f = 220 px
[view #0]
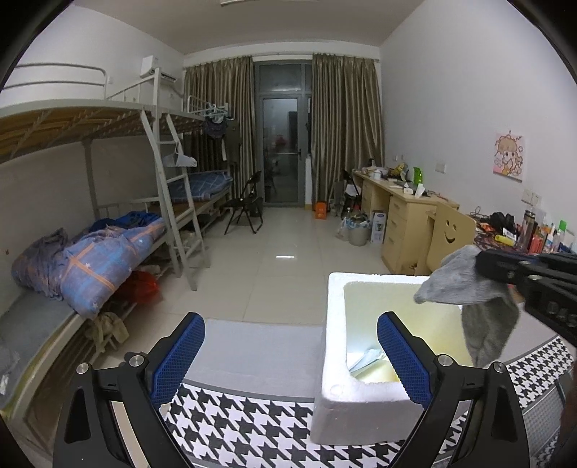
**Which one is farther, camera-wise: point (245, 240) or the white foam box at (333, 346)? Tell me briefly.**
Point (245, 240), it's more distant.

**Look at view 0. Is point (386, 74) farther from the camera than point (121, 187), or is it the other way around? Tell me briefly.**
Point (386, 74) is further away.

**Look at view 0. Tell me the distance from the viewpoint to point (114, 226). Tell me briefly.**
About 1.44 metres.

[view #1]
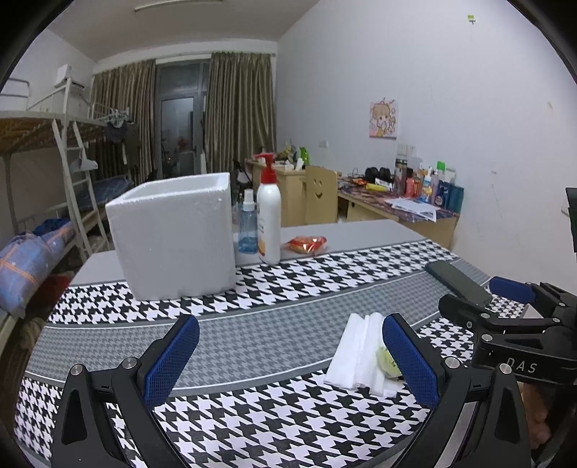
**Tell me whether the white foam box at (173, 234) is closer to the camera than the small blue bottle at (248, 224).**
yes

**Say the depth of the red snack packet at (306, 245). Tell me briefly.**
The camera is 0.45 metres from the red snack packet at (306, 245).

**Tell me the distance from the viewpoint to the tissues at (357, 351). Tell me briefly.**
Close to 0.23 metres.

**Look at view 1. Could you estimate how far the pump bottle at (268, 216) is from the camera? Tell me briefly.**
Estimated at 0.37 metres.

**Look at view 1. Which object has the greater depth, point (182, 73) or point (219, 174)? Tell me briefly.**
Probably point (182, 73).

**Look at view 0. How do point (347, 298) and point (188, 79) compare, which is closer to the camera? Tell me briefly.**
Point (347, 298), it seems.

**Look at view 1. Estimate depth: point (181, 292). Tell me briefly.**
Around 0.30 metres.

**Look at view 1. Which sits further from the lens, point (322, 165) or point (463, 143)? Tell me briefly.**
It would be point (322, 165).

